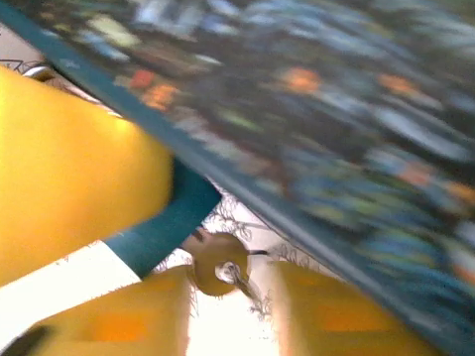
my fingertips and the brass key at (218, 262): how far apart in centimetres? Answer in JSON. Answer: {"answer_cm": 0.7}
